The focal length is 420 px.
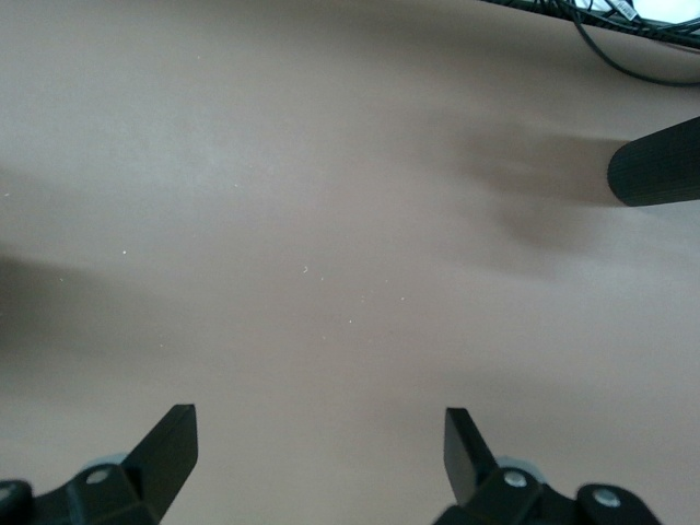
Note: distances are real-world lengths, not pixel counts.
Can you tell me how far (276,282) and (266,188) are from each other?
138mm

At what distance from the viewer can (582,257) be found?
62.0cm

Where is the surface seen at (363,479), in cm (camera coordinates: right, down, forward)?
(1.7, 32.8, 64.0)

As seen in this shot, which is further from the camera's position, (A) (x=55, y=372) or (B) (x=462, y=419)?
(A) (x=55, y=372)

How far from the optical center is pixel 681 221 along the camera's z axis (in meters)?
0.617

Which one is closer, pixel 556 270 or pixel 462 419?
pixel 462 419

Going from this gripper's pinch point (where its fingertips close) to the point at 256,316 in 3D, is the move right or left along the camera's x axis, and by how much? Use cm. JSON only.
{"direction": "left", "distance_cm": 13.1}

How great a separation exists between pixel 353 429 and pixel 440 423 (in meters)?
0.130

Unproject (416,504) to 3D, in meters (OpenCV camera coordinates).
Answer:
(0.097, 0.368, 0.642)

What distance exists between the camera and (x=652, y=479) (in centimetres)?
63.8

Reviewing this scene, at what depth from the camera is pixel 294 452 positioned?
2.092 ft

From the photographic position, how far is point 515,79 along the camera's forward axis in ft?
1.989

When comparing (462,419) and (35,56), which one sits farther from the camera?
(35,56)

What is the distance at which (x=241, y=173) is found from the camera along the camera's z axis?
614mm

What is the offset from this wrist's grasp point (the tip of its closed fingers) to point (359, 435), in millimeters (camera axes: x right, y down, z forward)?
(21, 199, 472)

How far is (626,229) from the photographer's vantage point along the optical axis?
2.025 ft

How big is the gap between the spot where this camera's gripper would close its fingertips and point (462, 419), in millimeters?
55

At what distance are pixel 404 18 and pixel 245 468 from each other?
706 mm

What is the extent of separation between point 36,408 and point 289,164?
53.0 centimetres

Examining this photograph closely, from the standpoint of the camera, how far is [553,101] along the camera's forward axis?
0.608 meters

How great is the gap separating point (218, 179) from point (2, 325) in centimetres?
39.1

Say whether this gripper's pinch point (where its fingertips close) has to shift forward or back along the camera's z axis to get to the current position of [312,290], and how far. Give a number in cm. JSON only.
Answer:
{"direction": "forward", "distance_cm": 45.9}

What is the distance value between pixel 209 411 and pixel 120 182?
0.365 meters

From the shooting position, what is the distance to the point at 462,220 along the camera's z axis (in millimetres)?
617

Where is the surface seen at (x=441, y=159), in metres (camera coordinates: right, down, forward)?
(0.128, -0.152, 0.613)
